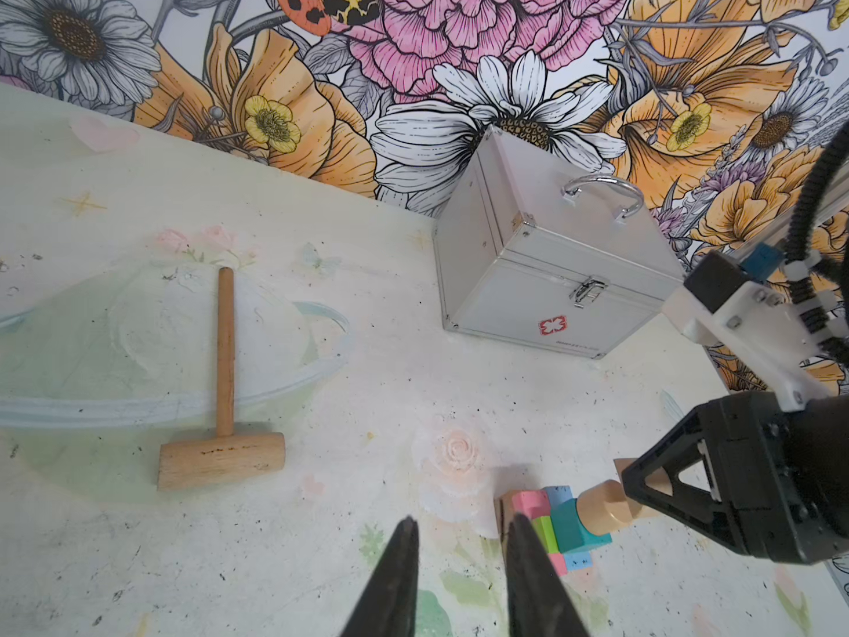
Q1. Measuring sideways from the wooden mallet at pixel x=222, y=447, which edge of the frame, left or right, could a ruler reach only in the longest distance?
A1. Right.

Q2. To put the wooden mallet at pixel x=222, y=447 dead centre, is aiming the camera a bit more to the right the correct fix?
A2. No.

